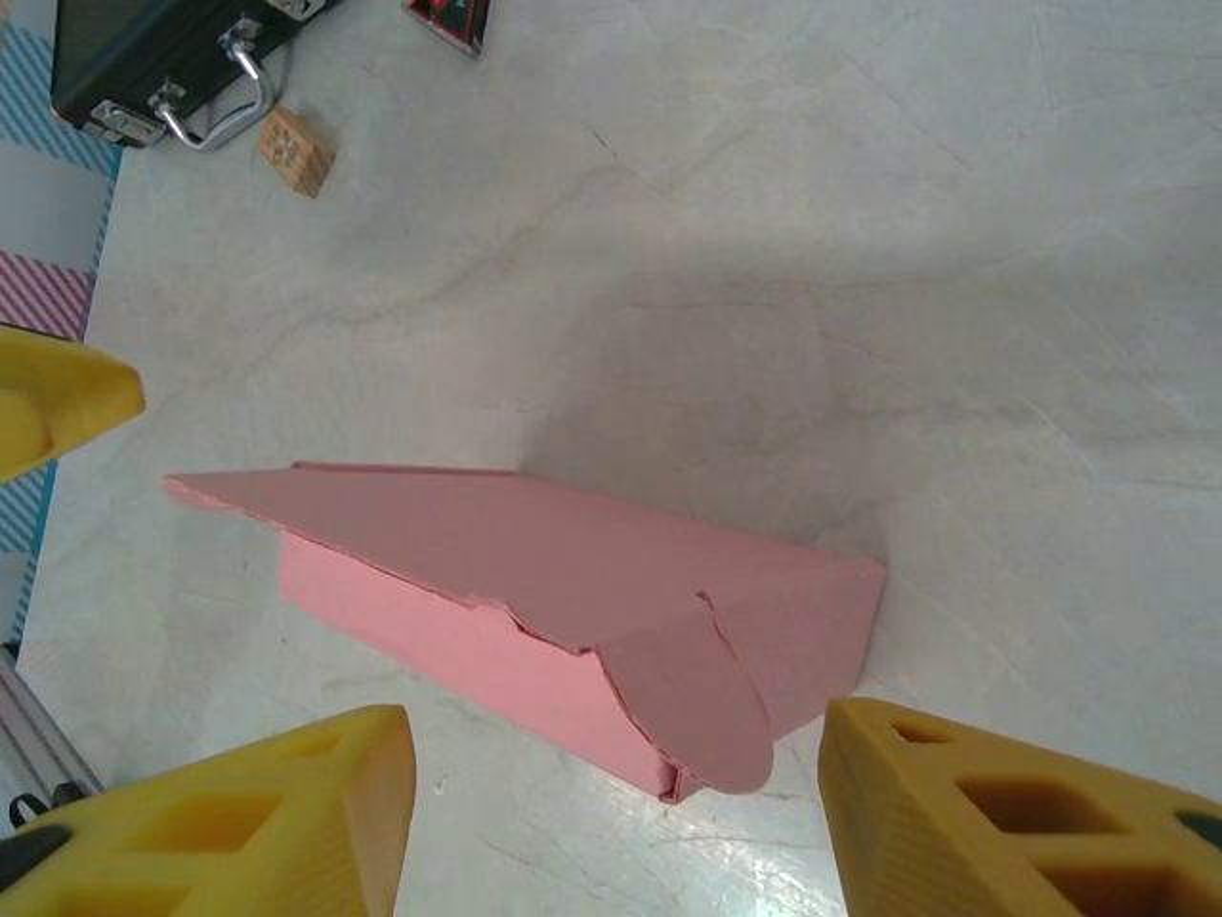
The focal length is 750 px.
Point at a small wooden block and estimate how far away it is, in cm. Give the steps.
Location: (293, 149)
Edges: (277, 170), (315, 132)
Size in pixels = sqrt((315 - 277)^2 + (170 - 132)^2) = 54 px
Real size: about 3.2 cm
Depth = focal length * real size / size in pixels = 750 * 3.2 / 54 = 44.4 cm
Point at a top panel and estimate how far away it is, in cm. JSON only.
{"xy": [476, 526], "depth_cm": 18.8}
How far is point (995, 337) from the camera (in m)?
0.21
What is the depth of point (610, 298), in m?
0.30
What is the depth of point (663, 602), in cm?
14.2
